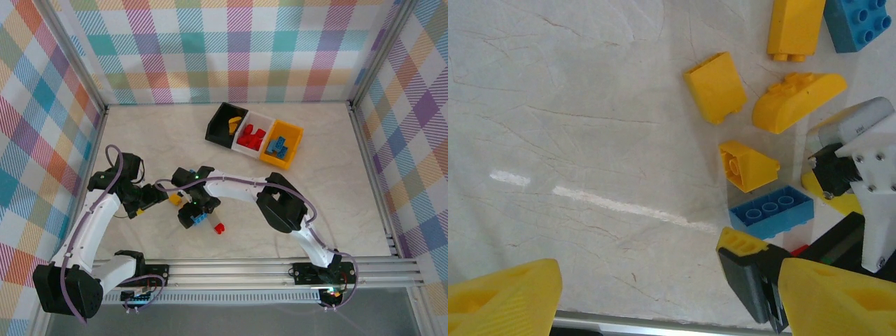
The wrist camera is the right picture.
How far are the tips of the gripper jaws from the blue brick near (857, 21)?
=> about 21.7 cm
